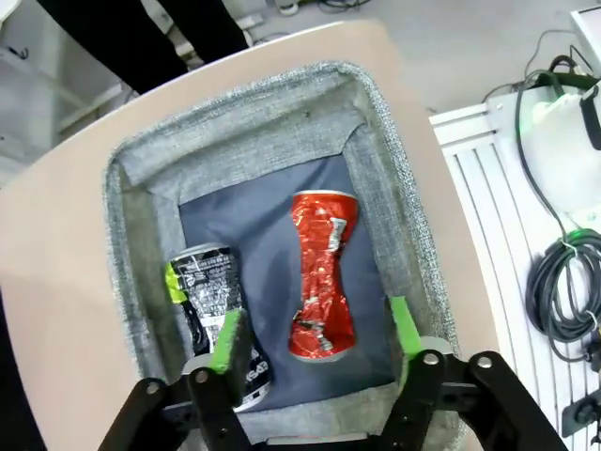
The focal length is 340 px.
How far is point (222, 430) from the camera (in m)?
0.08
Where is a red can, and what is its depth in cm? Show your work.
Pixel: (324, 215)
Endpoints: (321, 361), (325, 191)
Apparent span = sqrt((325 - 321)^2 + (361 - 191)^2) = 170 px
Real span ≈ 12.1 cm
Distance = focal length * real span / apparent span = 340 * 12.1 / 170 = 24.2 cm
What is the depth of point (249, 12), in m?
1.20
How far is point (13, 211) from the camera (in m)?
0.37
